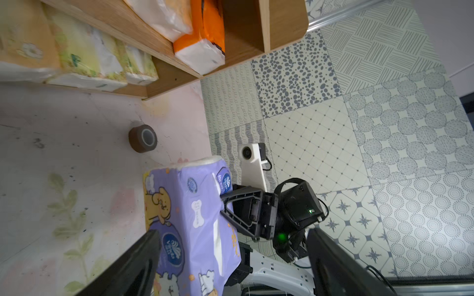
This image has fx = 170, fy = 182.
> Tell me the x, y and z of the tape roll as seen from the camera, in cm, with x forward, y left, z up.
(36.0, 19.9, 1.6)
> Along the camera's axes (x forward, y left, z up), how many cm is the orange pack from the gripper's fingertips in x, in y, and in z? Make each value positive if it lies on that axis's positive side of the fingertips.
(16.6, 5.3, 19.3)
